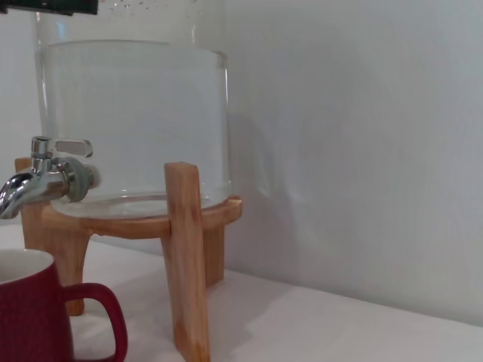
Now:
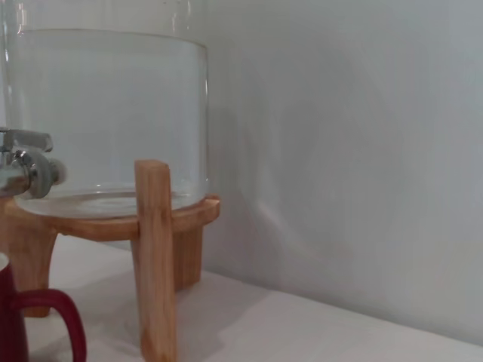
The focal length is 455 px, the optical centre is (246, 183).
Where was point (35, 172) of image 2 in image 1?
[72, 177]
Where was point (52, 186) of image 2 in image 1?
[88, 190]
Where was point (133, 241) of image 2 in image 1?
[165, 239]
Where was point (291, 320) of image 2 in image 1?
[314, 312]
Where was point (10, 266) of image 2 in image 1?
[54, 263]
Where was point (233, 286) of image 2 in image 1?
[256, 283]
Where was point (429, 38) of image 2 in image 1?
[437, 38]
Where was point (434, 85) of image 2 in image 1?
[443, 82]
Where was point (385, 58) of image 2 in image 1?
[395, 58]
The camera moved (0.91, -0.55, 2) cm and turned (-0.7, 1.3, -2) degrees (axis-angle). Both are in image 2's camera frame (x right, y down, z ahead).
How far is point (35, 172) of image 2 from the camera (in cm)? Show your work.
Match in image 1: (72, 177)
Lens distortion: small
With the camera's turn undone = (72, 177) rotated by (0.7, -1.3, 2) degrees = (60, 165)
Parallax in x = 60 - 35 = 25 px
Pixels from centre = 60 - 246 = -186 px
Depth = (focal length * move right - pixels from centre * move ahead) / parallax = (455 * 0.91 - (-186) * 2) / 25 = (414.05 - (-372)) / 25 = 786.05 / 25 = 31.4 cm
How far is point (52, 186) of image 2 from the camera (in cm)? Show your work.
Match in image 1: (88, 190)
Lens distortion: small
With the camera's turn undone = (88, 190) rotated by (0.7, -1.3, 2) degrees = (76, 179)
Parallax in x = 76 - 52 = 24 px
Pixels from centre = 76 - 246 = -170 px
Depth = (focal length * move right - pixels from centre * move ahead) / parallax = (455 * 0.91 - (-170) * 2) / 24 = (414.05 - (-340)) / 24 = 754.05 / 24 = 31.4 cm
